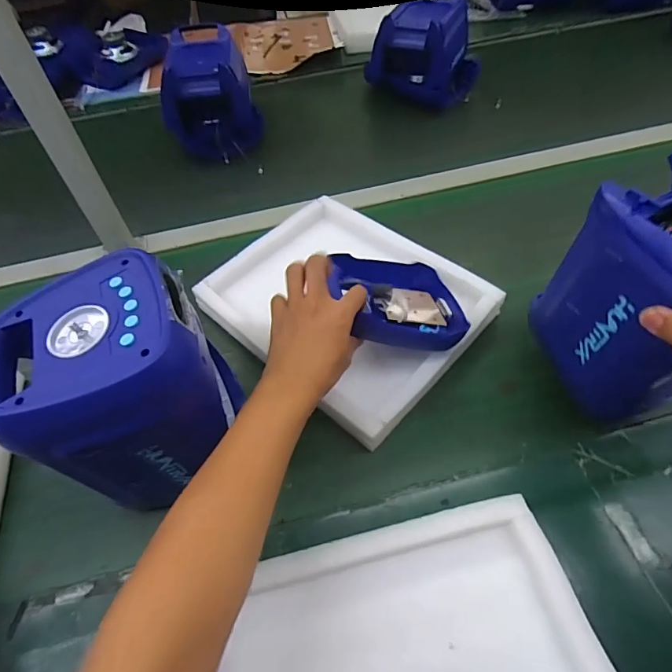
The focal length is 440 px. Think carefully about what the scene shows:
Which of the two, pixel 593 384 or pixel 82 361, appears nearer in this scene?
pixel 82 361

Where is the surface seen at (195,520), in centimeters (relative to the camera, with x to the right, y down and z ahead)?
(-10.2, 13.4, 32.1)

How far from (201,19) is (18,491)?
2.03m

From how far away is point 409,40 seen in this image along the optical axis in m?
0.93

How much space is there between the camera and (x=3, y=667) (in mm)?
417

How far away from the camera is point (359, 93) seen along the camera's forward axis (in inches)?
46.52

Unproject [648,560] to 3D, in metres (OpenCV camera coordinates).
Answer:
(0.311, 0.224, 0.446)

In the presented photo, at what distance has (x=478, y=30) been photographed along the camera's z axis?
1.30 metres

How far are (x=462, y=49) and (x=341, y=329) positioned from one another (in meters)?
0.93

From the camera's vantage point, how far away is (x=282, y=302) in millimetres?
493

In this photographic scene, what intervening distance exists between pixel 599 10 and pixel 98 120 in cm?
144.3

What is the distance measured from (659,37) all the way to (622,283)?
127.6cm

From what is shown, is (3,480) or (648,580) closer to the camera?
(648,580)

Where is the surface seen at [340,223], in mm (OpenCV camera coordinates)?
(7, -186, 732)

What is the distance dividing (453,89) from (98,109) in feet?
2.92

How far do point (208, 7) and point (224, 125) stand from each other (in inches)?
52.53

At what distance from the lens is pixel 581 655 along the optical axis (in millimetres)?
376

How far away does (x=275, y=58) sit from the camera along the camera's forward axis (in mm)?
1216

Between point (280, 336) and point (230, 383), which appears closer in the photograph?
point (280, 336)

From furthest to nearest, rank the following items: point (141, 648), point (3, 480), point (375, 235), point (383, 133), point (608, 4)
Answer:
point (608, 4)
point (383, 133)
point (375, 235)
point (3, 480)
point (141, 648)

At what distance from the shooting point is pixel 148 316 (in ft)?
1.17

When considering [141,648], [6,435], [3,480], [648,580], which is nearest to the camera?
[141,648]

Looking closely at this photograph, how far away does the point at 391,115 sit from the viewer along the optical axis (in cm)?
102.3
